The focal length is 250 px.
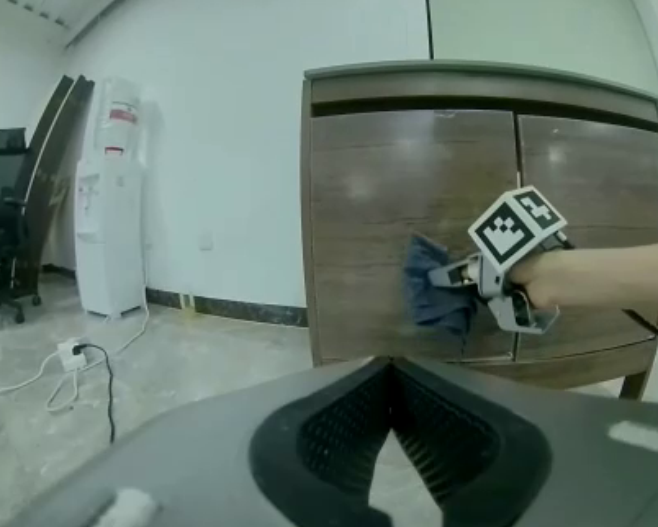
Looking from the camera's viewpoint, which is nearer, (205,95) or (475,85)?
(475,85)

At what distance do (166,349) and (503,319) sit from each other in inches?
43.10

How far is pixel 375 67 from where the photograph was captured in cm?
34.3

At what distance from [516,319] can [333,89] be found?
0.463 meters

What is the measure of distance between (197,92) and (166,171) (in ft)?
1.441

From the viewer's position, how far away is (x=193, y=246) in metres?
1.212

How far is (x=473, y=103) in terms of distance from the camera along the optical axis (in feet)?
1.028

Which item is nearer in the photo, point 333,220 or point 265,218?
point 333,220

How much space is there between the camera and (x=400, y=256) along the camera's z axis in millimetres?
393

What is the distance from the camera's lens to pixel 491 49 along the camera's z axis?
0.739 m

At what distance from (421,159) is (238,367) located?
0.815 meters

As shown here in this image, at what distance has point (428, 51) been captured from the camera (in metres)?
0.729

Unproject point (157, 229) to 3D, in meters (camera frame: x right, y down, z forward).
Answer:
(-0.954, -0.165, 1.281)

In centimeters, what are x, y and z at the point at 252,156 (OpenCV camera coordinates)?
(-34.7, -46.0, 103.1)

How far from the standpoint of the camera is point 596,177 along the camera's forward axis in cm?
25.5

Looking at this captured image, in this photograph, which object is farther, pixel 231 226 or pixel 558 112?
pixel 231 226

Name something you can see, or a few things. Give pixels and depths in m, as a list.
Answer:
- cloth (424, 306): 0.344 m

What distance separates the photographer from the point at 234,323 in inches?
45.59
